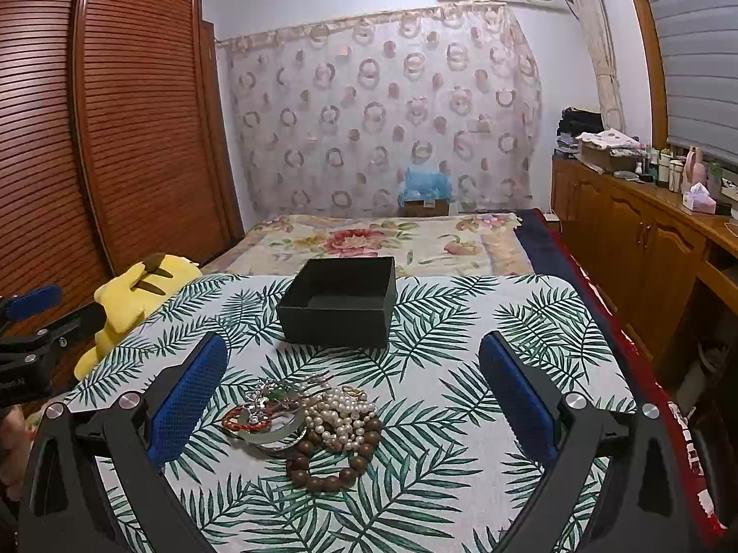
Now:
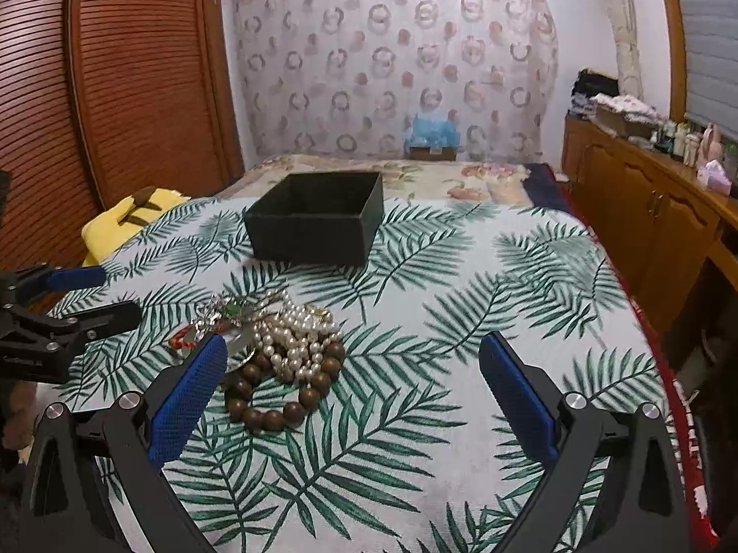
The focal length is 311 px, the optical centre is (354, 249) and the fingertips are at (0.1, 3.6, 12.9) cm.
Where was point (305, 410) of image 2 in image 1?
[356, 473]
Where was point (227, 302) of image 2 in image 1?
[273, 388]
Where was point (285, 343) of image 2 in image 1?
[334, 422]
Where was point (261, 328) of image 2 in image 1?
[311, 412]
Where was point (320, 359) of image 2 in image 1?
[362, 432]
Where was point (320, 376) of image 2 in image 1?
[365, 446]
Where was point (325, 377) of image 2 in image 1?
[369, 447]
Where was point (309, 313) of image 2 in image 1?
[347, 395]
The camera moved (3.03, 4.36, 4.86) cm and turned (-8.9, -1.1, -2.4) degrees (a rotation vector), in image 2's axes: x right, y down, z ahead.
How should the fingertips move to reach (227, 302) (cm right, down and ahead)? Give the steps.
Same point in image 1: (273, 388)
Lens distortion: significant, but it mostly cancels in the depth
Corrected for the turn = (273, 388) rotated by (8.9, 1.1, 2.4) degrees = (279, 330)
Parallax in x = 279 - 227 = 52 px
Pixels from centre = 279 - 354 = -75 px
Depth = (focal length * move right - pixels from centre * move ahead) / parallax = (311 * 3.03 - (-75) * 4.86) / 52 = (942.33 - (-364.5)) / 52 = 1306.83 / 52 = 25.1 cm
Right of the camera ~ -11.0 cm
Down from the camera ~ 4.7 cm
Offset = (right, down, depth) - fingertips = (-11.0, 4.7, 25.1) - (0.1, 3.6, 12.9) = (-11.1, 1.1, 12.2) cm
Would closing now pinch that exact spot? no
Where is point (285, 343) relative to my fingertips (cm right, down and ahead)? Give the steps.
Same point in image 1: (334, 422)
Lens distortion: significant, but it mostly cancels in the depth
Corrected for the turn = (334, 422) rotated by (8.9, 1.1, 2.4) degrees = (335, 362)
Parallax in x = 335 - 285 = 50 px
Pixels from centre = 335 - 354 = -19 px
Depth = (focal length * move right - pixels from centre * move ahead) / parallax = (311 * 3.03 - (-19) * 4.86) / 50 = (942.33 - (-92.34)) / 50 = 1034.67 / 50 = 20.7 cm
Right of the camera ~ -4.8 cm
Down from the camera ~ 6.6 cm
Offset = (right, down, depth) - fingertips = (-4.8, 6.6, 20.7) - (0.1, 3.6, 12.9) = (-4.9, 3.0, 7.8) cm
Would closing now pinch that exact spot? no
